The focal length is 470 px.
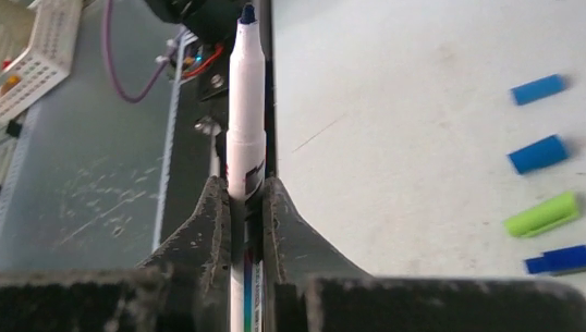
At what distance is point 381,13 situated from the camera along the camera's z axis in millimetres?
444

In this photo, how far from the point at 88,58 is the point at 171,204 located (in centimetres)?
41.2

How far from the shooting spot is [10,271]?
59.6 cm

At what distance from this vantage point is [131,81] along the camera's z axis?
0.64 metres

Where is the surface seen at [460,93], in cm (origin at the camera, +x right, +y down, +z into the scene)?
(12.7, -5.6, 36.7)

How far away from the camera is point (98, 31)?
784 millimetres

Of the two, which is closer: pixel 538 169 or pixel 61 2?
pixel 538 169

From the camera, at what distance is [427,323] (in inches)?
1.34

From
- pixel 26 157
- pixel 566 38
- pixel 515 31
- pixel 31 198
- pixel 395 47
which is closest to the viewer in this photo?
pixel 566 38

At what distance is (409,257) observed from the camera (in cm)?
33.5

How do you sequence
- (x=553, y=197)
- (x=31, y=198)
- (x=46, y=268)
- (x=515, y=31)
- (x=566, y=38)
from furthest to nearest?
(x=31, y=198) > (x=46, y=268) > (x=515, y=31) > (x=566, y=38) > (x=553, y=197)

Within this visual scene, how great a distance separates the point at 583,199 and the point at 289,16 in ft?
1.11

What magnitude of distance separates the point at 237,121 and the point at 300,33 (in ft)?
1.34

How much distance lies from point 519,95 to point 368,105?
117mm

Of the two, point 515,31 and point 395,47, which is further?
point 395,47

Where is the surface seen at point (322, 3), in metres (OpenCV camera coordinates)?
(0.031, -0.174, 0.496)

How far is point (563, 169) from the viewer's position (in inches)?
12.09

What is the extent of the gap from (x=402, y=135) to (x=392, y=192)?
1.88 inches

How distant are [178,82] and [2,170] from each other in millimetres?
401

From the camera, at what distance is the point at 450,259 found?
320 millimetres

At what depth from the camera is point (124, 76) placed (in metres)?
0.66

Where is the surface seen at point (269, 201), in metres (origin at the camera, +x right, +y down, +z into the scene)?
(-0.006, 0.009, 0.118)
